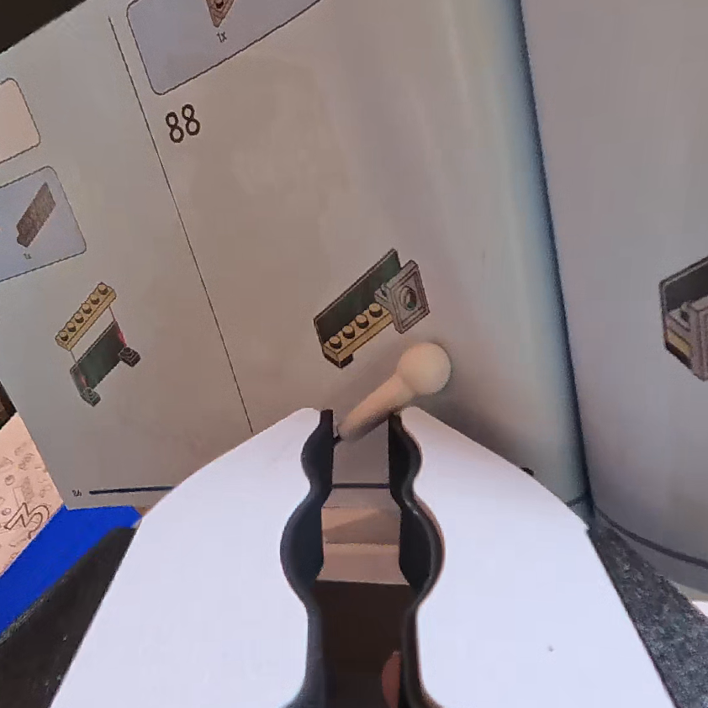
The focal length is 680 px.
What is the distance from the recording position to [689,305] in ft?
0.319

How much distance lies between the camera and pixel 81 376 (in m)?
0.208

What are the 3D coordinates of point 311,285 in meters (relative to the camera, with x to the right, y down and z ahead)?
(-0.009, -0.013, 0.152)

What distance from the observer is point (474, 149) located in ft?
0.387

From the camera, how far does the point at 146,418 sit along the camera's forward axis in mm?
200

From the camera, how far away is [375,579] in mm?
167

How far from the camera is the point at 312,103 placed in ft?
0.454

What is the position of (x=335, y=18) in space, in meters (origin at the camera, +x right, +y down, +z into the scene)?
(-0.003, -0.057, 0.130)

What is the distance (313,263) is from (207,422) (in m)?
0.063

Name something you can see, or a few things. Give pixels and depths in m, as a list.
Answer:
- open instruction booklet (430, 177): 0.124 m
- pale page-holder peg (400, 383): 0.133 m

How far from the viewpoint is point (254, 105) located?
148 mm

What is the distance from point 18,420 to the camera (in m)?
0.601
